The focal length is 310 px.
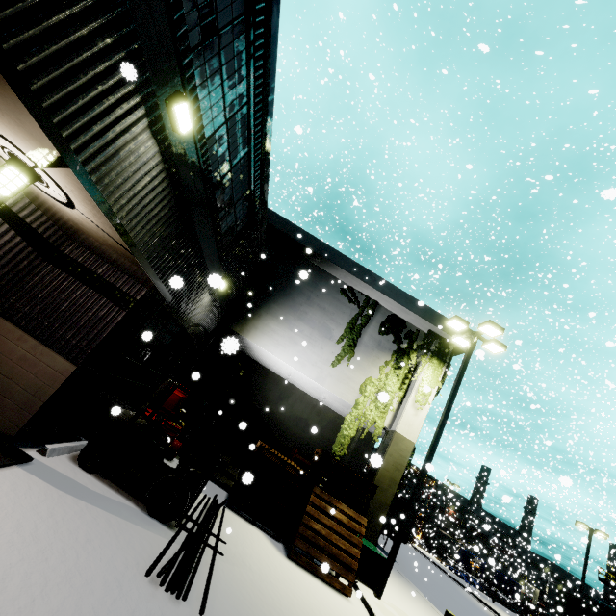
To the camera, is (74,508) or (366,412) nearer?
(74,508)

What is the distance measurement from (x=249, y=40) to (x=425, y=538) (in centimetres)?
7324

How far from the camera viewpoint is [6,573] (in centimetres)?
308

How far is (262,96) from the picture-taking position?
20.2 feet

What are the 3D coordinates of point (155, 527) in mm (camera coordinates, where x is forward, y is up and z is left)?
(5629, -4019, 2788)

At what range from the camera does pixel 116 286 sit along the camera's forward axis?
6.32 meters

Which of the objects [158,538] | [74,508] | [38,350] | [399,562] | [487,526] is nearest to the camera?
[74,508]

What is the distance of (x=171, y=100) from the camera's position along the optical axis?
4.14 metres

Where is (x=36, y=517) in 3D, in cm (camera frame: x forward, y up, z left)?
(405, -275, 358)

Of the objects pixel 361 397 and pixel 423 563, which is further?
pixel 423 563

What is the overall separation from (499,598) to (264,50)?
65138 mm

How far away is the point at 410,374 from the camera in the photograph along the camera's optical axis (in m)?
14.3

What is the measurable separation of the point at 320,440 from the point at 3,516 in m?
14.2

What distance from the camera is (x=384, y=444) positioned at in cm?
1308

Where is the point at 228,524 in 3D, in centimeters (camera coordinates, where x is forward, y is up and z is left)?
(802, -562, 207)

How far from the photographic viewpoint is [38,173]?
3701 millimetres

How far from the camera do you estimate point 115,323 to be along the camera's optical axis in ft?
19.9

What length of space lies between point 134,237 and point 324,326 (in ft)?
33.5

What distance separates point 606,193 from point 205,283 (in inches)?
333

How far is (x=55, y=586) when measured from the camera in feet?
10.7

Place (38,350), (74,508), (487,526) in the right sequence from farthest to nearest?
(487,526), (38,350), (74,508)

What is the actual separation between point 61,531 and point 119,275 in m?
4.36

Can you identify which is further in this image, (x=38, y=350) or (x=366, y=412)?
(x=366, y=412)
